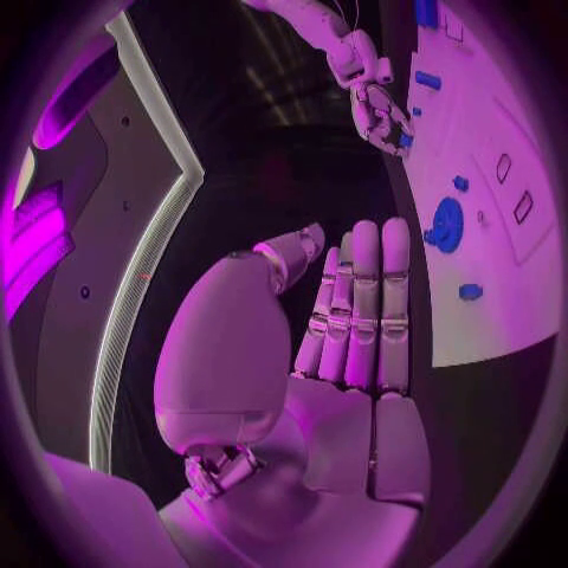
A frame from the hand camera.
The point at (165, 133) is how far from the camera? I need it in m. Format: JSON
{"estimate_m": 1.000}
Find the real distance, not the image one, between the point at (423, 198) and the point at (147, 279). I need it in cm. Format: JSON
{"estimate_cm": 171.5}
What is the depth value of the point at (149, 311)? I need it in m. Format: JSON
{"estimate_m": 1.021}
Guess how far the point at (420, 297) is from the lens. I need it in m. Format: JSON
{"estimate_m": 0.237}
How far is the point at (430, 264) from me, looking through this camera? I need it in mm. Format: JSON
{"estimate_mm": 205}
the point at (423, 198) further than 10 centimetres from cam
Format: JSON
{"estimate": true}
